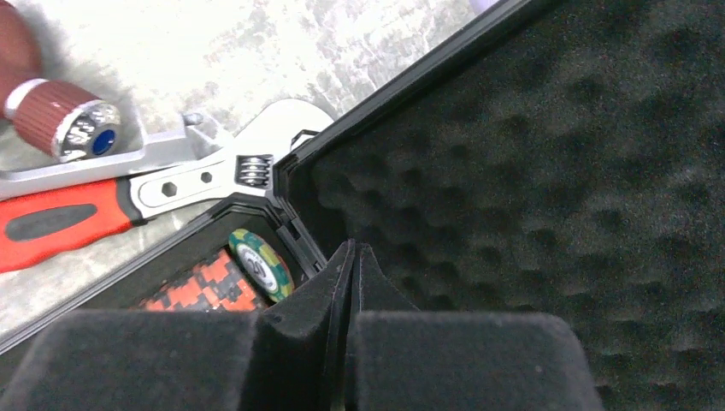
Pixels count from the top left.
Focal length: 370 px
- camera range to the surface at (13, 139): 196 millimetres
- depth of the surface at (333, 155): 174 millimetres
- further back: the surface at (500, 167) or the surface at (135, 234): The surface at (135, 234)
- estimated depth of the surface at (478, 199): 158 millimetres
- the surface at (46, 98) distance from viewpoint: 172 millimetres
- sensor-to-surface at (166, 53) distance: 219 millimetres
